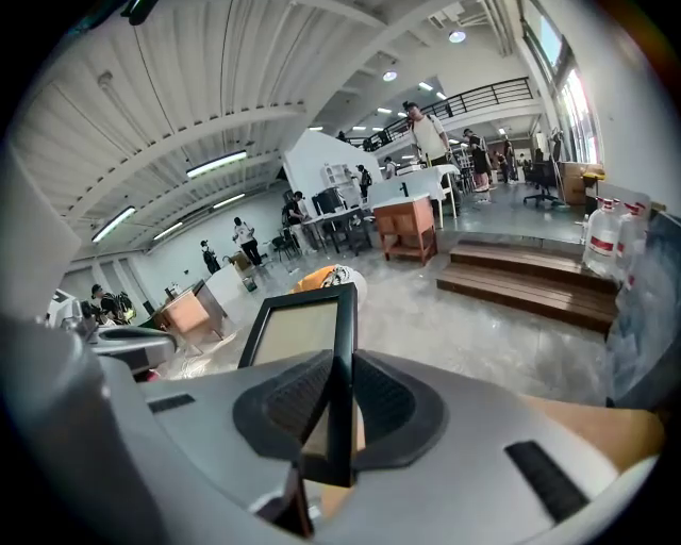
| pixel (x=326, y=149) range from camera | 4.6 meters |
| pixel (x=414, y=334) range from camera | 1.1 meters |
| pixel (x=414, y=291) range from camera | 1.5 meters |
| pixel (x=430, y=228) range from camera | 1.8 meters |
| pixel (x=254, y=155) range from camera | 3.3 meters |
| pixel (x=256, y=193) range from camera | 5.3 meters |
